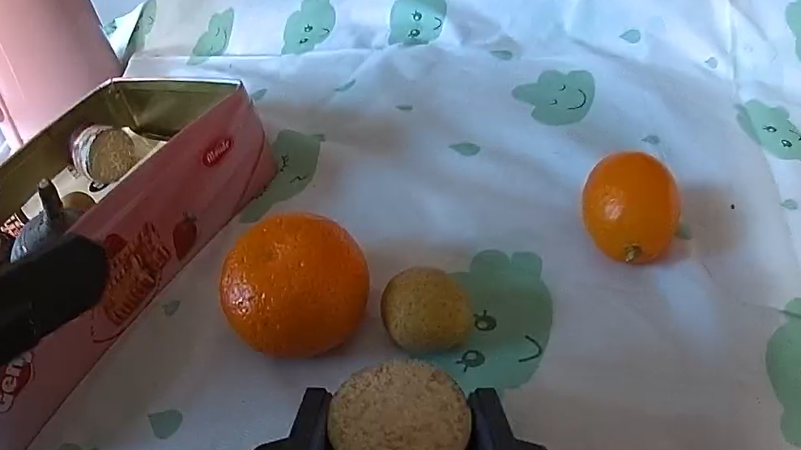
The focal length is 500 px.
If a gripper meant to grasp the leftmost of the pink kettle or the orange located at (293,282) in the image slipped onto the other one, which did it end up grasping?
Answer:
the orange
If you moved straight from the lens to each object at the same pace, which trip, to the orange located at (293,282) or the pink kettle, would be quicker?
Answer:
the orange
If the pink kettle and the orange located at (293,282) swapped places, would the pink kettle end up farther right in the picture?
Answer:
yes
